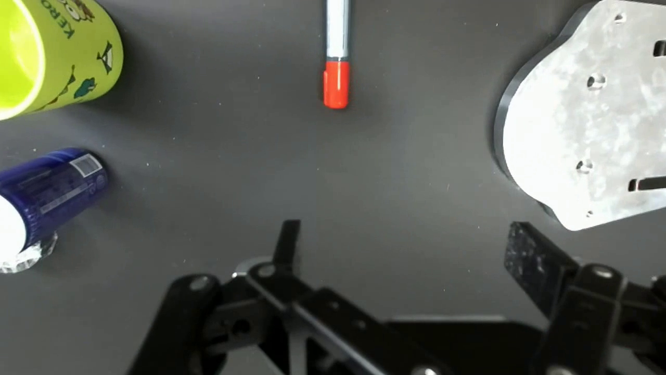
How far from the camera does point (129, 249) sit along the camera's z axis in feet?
1.185

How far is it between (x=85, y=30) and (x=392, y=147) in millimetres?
241

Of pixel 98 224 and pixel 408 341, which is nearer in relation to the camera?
pixel 408 341

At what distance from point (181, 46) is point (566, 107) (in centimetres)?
31.3

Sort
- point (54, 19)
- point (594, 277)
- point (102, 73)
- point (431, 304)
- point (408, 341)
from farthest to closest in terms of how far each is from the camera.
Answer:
point (431, 304)
point (102, 73)
point (54, 19)
point (594, 277)
point (408, 341)

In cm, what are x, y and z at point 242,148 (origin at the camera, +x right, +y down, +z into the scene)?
(-8.0, -3.5, 33.2)

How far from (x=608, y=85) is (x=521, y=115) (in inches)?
2.80

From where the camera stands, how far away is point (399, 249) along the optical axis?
0.371m

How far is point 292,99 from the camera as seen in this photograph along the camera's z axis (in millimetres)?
320

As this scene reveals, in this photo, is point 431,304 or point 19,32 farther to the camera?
point 431,304

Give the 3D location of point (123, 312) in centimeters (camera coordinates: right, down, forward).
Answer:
(-21.2, 12.4, 38.5)

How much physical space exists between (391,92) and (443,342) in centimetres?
26.1

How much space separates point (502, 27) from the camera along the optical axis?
12.06 inches

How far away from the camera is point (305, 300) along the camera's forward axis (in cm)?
9.4

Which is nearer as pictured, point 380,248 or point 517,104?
point 517,104

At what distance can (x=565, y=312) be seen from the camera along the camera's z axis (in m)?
0.090

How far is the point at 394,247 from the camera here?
1.214 ft

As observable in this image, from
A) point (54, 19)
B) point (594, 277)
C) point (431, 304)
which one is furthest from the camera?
point (431, 304)

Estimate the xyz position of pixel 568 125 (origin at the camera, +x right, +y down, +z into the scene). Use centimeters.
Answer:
(19.3, -5.2, 31.5)

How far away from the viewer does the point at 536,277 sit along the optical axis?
136 mm

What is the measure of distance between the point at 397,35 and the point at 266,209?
187 millimetres

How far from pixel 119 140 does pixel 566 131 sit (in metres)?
0.376

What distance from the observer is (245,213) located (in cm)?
35.3
